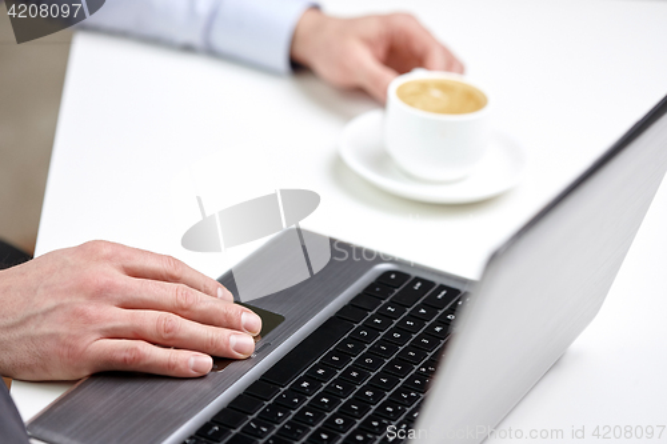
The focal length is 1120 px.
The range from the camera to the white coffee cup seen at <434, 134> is 903 millimeters.
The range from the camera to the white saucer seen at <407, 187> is 899 millimeters.
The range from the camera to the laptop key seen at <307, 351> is 737 millimeters.
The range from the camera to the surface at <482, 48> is 1177 millimeters.
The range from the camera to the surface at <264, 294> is 787 millimeters.
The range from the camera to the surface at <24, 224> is 864 millimeters.
